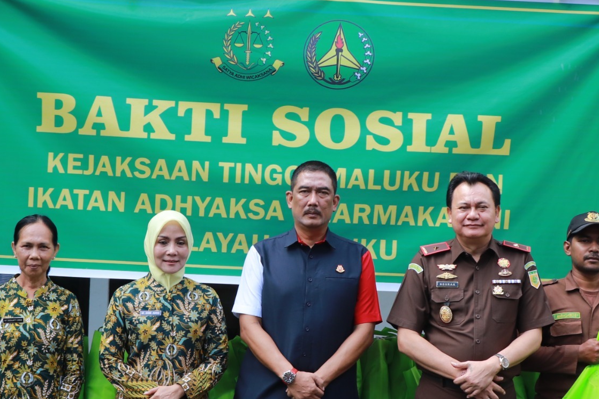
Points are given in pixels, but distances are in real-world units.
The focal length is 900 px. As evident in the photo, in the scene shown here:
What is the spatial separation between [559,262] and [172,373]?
6.17 feet

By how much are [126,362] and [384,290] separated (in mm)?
1302

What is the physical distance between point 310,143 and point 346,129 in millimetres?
174

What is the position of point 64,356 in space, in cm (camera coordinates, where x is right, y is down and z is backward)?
(-91, 61, -340)

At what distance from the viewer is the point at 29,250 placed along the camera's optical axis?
3383 mm

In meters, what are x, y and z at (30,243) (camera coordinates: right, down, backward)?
(-1.03, 0.17, -3.39)

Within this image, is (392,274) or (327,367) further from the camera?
(392,274)

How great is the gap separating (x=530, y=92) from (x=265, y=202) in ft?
4.23

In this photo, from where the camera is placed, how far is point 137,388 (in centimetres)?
329

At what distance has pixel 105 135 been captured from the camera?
3.99 metres

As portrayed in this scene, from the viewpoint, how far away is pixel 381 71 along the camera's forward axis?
4120 mm

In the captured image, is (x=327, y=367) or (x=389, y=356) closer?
(x=327, y=367)

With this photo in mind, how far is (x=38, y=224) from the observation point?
135 inches

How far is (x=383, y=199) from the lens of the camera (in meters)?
4.11

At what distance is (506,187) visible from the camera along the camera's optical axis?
13.6 feet

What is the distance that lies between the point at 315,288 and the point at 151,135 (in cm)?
112

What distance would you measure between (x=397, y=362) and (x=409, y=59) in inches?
54.8

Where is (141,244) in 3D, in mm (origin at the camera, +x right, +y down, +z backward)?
(-711, 201, -3975)

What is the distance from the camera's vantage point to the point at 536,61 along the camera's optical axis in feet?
13.7

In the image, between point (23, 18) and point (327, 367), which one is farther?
point (23, 18)

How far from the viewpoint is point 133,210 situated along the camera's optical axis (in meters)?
3.98
